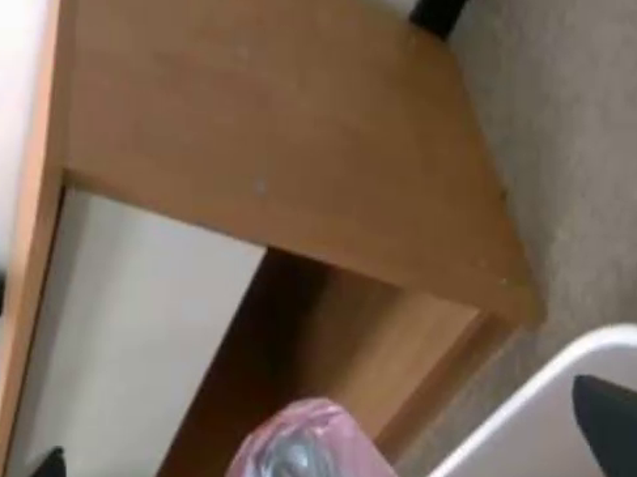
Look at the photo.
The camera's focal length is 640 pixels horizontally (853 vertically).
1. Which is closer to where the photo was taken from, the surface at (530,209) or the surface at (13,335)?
surface at (13,335)
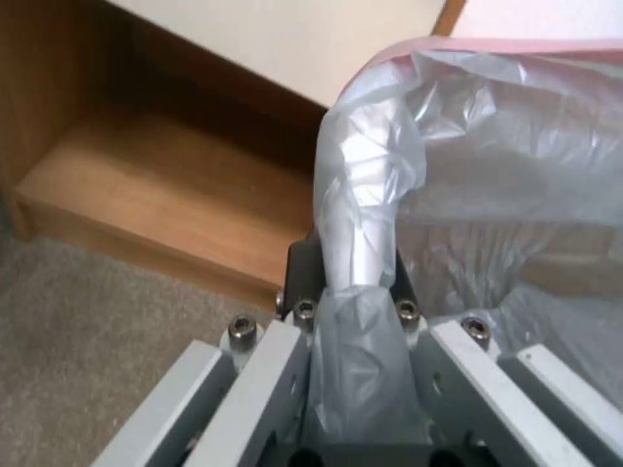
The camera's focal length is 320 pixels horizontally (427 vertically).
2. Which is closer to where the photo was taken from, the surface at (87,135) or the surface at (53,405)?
surface at (53,405)
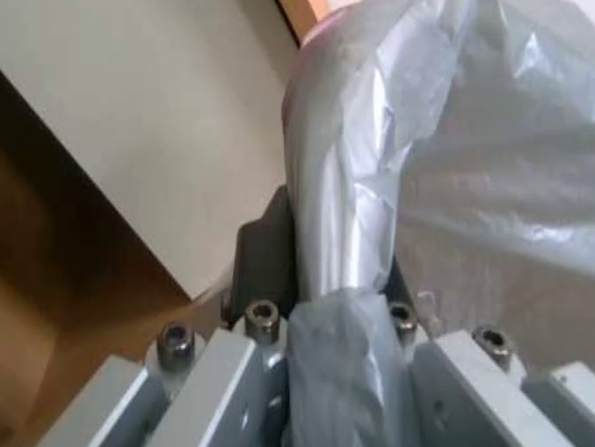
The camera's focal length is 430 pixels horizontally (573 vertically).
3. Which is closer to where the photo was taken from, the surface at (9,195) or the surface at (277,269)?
surface at (277,269)
